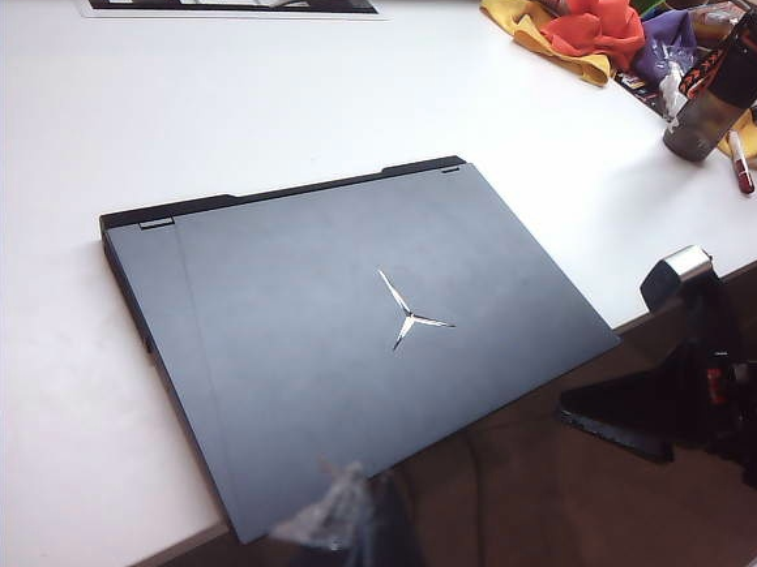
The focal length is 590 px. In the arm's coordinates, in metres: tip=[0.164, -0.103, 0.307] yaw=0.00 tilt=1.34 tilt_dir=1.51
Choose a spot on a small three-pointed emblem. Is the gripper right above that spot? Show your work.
Small three-pointed emblem: at (406, 313)
Spot straight below the gripper: below the picture
Offset right in the picture ≈ 0.063 m
Offset up in the picture ≈ 0.277 m
Picture right, in the arm's axes = (cos(yaw), sin(yaw)) = (cos(0.00), sin(0.00)) = (1.000, 0.000)
Picture up, in the arm's axes = (-sin(yaw), cos(yaw)) = (0.000, 1.000)
Move = offset right · picture right + offset up · picture up = 0.063 · (1.000, 0.000) + 0.277 · (0.000, 1.000) = (0.063, 0.277) m
Goal = tip + move = (0.164, -0.103) + (0.063, 0.277) = (0.227, 0.174) m
Distance to move = √(0.063² + 0.277²) = 0.284 m
Lined up (within 0.02 m)? 0.284 ≥ 0.02, so no
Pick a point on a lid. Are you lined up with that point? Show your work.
Lid: at (376, 333)
Spot straight below the gripper: below the picture
Offset right in the picture ≈ 0.040 m
Offset up in the picture ≈ 0.251 m
Picture right, in the arm's axes = (cos(yaw), sin(yaw)) = (cos(0.00), sin(0.00)) = (1.000, 0.000)
Picture up, in the arm's axes = (-sin(yaw), cos(yaw)) = (0.000, 1.000)
Move = offset right · picture right + offset up · picture up = 0.040 · (1.000, 0.000) + 0.251 · (0.000, 1.000) = (0.040, 0.251) m
Goal = tip + move = (0.164, -0.103) + (0.040, 0.251) = (0.204, 0.148) m
Distance to move = √(0.040² + 0.251²) = 0.254 m
Lined up (within 0.02 m)? 0.254 ≥ 0.02, so no
